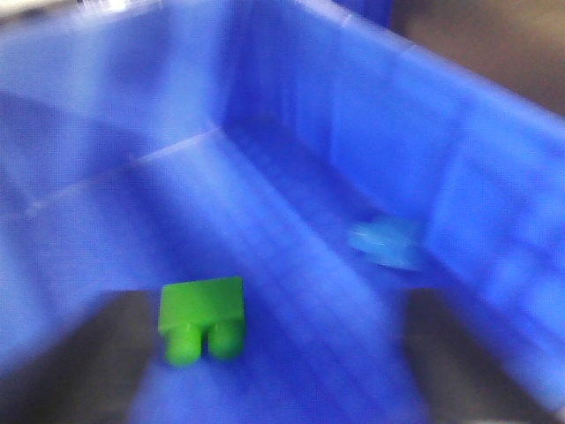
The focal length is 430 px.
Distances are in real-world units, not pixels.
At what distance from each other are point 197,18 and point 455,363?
0.44m

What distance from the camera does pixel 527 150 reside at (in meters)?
0.28

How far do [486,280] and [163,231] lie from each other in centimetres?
29.4

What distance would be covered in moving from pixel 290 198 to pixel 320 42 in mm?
157

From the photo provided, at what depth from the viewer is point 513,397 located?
0.234 feet

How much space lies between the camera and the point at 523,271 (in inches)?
12.47

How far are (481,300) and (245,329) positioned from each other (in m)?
0.19

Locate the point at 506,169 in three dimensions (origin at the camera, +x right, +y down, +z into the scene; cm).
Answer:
(15.7, -1.6, 29.6)

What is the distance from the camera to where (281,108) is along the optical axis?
1.744ft

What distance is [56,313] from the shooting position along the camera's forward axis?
370 millimetres

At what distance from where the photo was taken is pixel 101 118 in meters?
0.46

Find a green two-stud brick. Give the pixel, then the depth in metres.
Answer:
(201, 317), 0.340 metres

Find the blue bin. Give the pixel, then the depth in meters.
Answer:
(495, 203), 0.314 meters

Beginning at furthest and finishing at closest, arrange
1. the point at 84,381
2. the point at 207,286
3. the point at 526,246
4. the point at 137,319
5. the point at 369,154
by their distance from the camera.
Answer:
the point at 369,154 > the point at 207,286 > the point at 526,246 > the point at 137,319 > the point at 84,381

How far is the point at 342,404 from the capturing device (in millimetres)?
318

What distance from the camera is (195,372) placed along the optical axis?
336 mm

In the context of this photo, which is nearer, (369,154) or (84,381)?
(84,381)

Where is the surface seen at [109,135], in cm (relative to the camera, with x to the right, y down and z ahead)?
(-17.5, -6.1, 47.2)

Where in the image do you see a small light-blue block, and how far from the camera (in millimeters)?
(386, 243), 382 millimeters

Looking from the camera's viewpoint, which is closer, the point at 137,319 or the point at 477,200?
the point at 137,319
